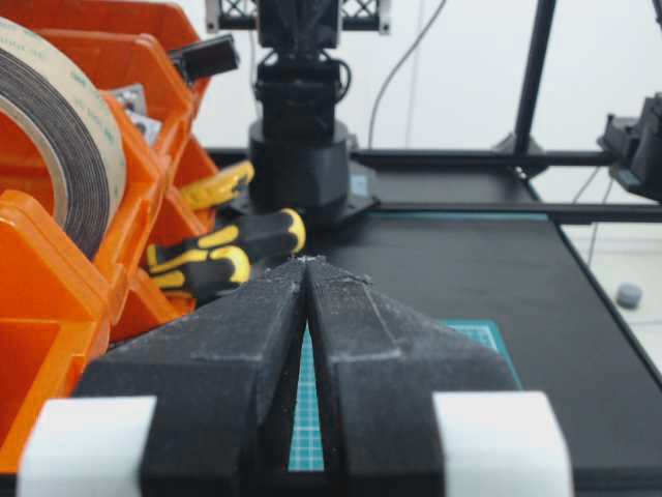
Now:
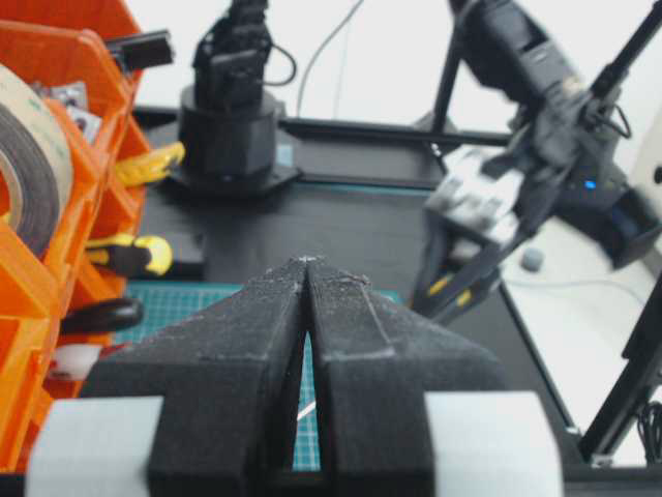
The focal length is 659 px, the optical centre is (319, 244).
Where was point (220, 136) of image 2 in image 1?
[291, 164]
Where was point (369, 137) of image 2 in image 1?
[447, 164]
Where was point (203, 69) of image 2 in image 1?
[270, 95]
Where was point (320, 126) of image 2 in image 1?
[394, 156]
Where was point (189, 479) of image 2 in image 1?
on the gripper
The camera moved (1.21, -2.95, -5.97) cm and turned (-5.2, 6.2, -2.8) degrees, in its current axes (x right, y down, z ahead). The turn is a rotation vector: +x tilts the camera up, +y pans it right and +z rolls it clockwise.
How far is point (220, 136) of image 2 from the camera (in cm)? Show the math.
Same point in image 1: (291, 164)
Lens distortion: small
With the camera's turn undone = (291, 164) rotated by (5.2, -6.2, 2.8) degrees = (223, 98)
Parallax in y = 98 − 136 = -38 px
Pixels from centre = 98 − 244 = -146 px
Depth = (focal length × move down − pixels from centre × move ahead) / parallax = (659 × (-2.95) − (-146) × (-5.97)) / (-38) = (-1944.05 − 871.62) / (-38) = -2815.67 / (-38) = 74.1 cm
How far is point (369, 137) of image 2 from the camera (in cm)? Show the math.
Same point in image 1: (447, 164)
Lens distortion: small
With the camera's turn undone = (447, 164) rotated by (5.2, -6.2, 2.8) degrees = (381, 109)
Parallax in y = 109 − 137 = -28 px
Pixels from centre = 109 − 244 = -135 px
Depth = (focal length × move down − pixels from centre × move ahead) / parallax = (659 × (-2.95) − (-135) × (-5.97)) / (-28) = (-1944.05 − 805.95) / (-28) = -2750 / (-28) = 98.2 cm
